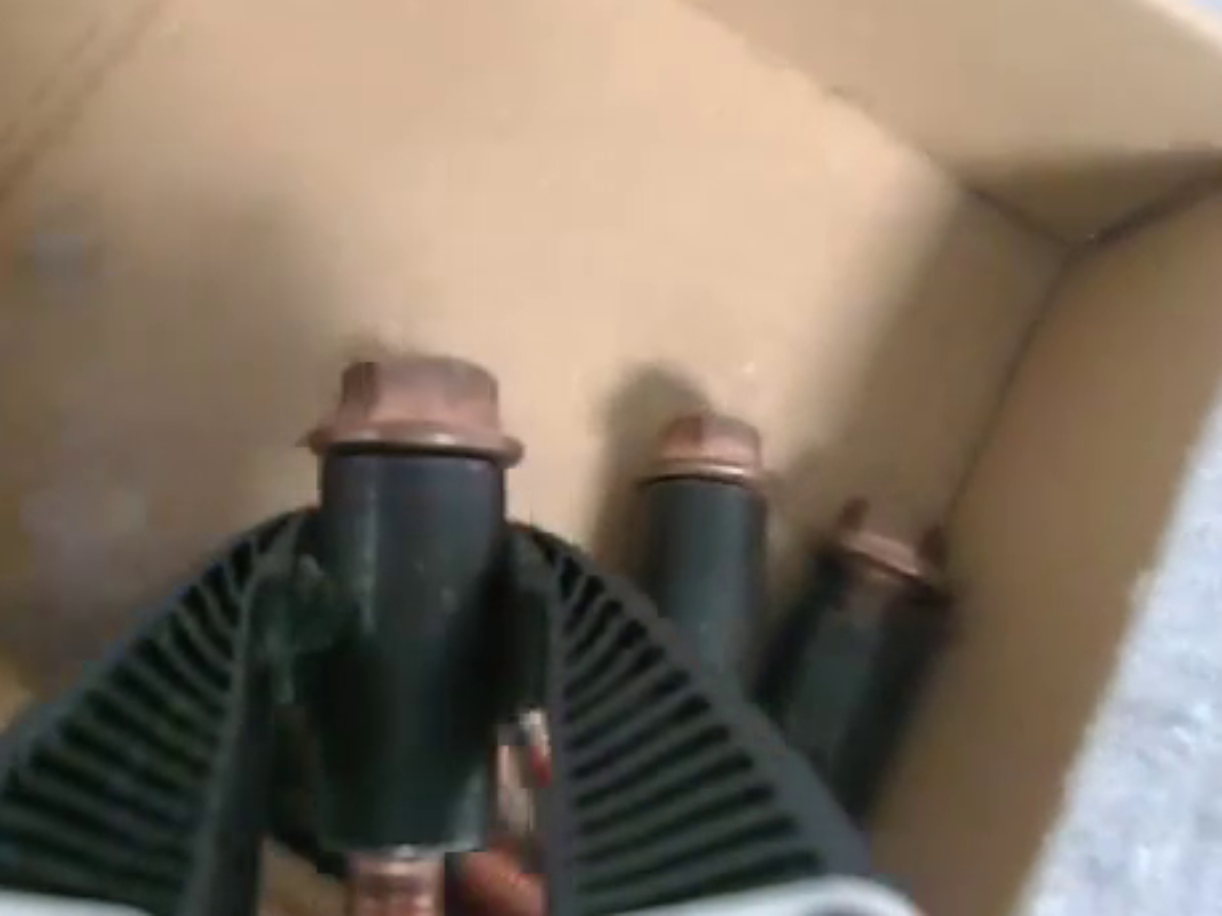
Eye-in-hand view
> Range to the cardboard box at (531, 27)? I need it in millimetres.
About 204 millimetres.
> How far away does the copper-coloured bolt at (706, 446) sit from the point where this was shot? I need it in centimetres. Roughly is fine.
About 18 centimetres.
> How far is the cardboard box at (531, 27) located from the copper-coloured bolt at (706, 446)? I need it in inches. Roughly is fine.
About 3 inches.
